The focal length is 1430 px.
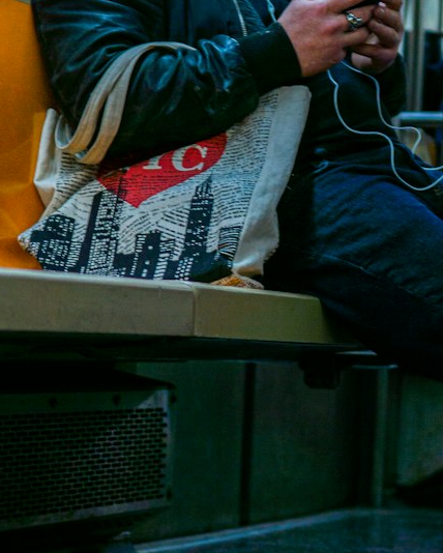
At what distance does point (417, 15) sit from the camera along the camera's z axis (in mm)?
4354

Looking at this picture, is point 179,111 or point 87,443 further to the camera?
point 87,443

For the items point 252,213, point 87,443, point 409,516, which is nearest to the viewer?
point 252,213

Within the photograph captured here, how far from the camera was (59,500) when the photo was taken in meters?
2.53

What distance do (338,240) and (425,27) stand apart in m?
2.40

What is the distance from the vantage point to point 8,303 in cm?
150

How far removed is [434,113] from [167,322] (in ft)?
7.05

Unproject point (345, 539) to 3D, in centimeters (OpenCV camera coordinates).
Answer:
(28, 60, 329)

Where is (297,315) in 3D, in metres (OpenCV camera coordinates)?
(0.11, 0.06, 2.12)

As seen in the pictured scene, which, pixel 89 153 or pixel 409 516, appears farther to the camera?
pixel 409 516

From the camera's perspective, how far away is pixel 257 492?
3508mm

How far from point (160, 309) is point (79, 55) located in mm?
617

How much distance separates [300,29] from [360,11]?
0.12 metres

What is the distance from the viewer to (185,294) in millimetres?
1854

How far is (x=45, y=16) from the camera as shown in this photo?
2374 mm

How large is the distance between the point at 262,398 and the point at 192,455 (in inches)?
13.9

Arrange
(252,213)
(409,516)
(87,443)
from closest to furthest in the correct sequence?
(252,213), (87,443), (409,516)

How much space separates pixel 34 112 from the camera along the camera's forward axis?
95.2 inches

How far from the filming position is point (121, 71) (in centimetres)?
216

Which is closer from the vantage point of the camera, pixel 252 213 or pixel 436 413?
pixel 252 213

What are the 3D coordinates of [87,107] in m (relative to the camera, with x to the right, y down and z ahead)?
(-0.20, -0.26, 2.19)

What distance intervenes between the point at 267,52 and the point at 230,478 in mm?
1430

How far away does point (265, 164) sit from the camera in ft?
7.19
